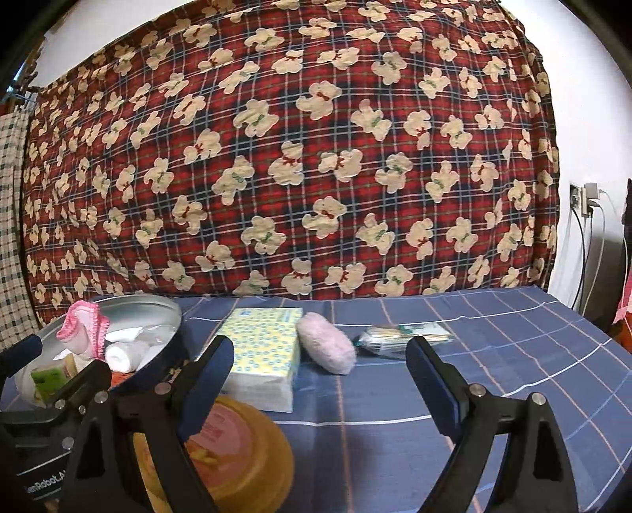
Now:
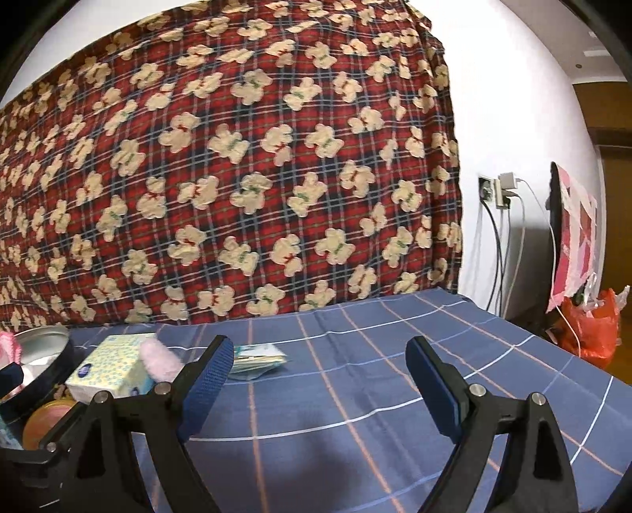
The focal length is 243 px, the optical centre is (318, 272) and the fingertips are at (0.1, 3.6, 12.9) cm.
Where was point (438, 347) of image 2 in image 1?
[548, 338]
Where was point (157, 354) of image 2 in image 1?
[332, 333]
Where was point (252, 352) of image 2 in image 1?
[422, 330]
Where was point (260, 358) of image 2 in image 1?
[429, 336]
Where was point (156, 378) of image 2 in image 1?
[331, 359]
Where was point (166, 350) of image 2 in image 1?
[335, 328]
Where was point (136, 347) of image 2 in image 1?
[289, 323]
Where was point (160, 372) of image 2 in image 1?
[337, 353]
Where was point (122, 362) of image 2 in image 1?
[280, 342]
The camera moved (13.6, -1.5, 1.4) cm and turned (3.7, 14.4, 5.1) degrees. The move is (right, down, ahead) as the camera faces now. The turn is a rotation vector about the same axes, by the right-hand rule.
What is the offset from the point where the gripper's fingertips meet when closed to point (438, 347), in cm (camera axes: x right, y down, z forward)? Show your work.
In image 1: (548, 338)
Lens distortion: too large to triangulate
Depth ≈ 31.5 cm
Right of the camera ≈ 17.6 cm
Down from the camera ≈ 11.1 cm
Offset = (right, down, depth) − fingertips = (17.6, 11.1, 31.5) − (0.1, 3.6, 12.9) = (17.5, 7.5, 18.6) cm
Between the fingers? no
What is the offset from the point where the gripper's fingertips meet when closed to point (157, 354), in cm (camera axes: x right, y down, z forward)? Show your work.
In image 1: (332, 333)
Lens distortion: too large to triangulate
Depth ≈ 20.6 cm
Right of the camera ≈ -17.1 cm
Down from the camera ≈ 8.8 cm
Offset = (right, down, depth) − fingertips = (-17.1, 8.8, 20.6) − (0.1, 3.6, 12.9) = (-17.2, 5.2, 7.7) cm
Between the fingers? no
